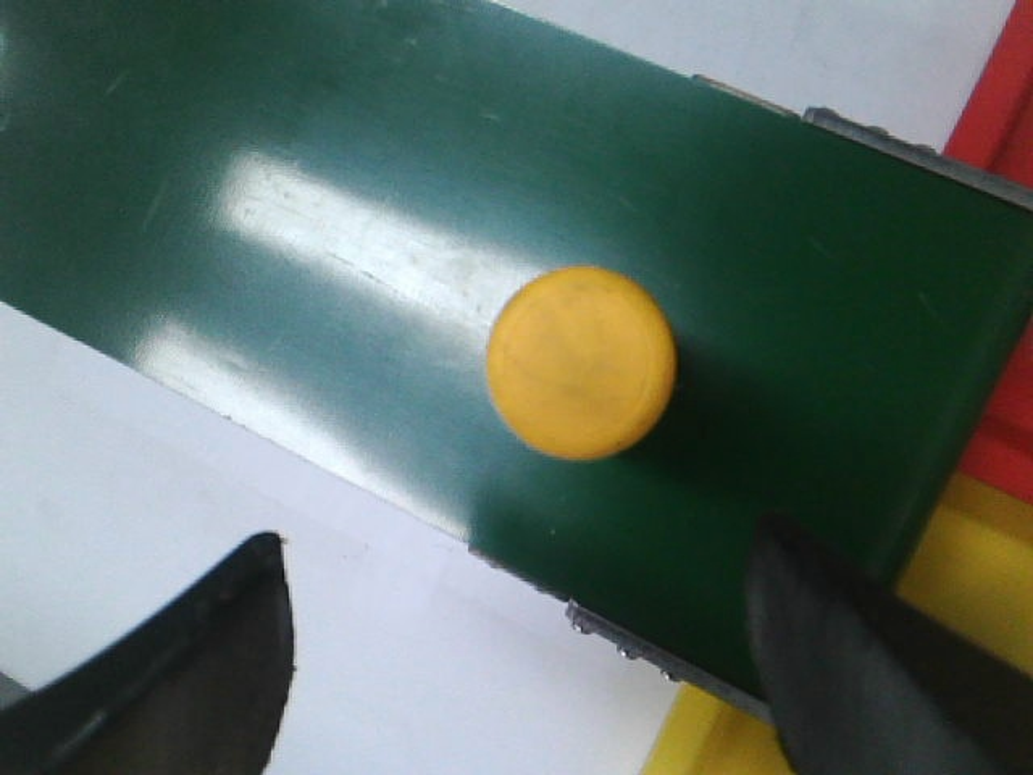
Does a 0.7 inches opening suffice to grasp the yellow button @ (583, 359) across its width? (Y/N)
N

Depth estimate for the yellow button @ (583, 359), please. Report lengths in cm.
14.8

